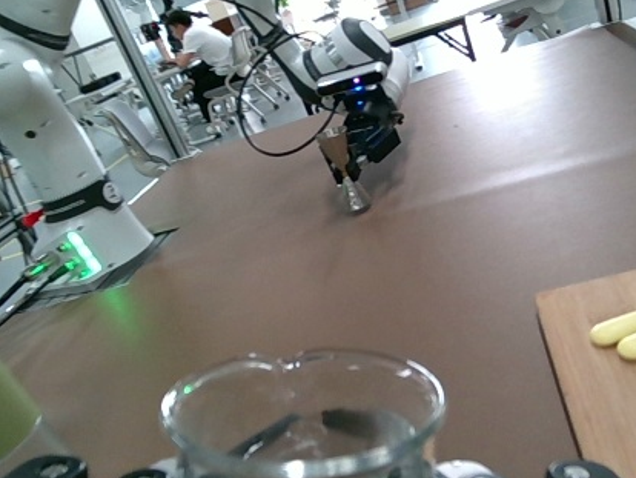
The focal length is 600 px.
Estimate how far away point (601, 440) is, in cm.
36.6
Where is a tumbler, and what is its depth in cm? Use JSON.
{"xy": [303, 448], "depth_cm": 13.0}
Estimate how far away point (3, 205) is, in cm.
179.8
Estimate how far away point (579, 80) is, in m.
1.085
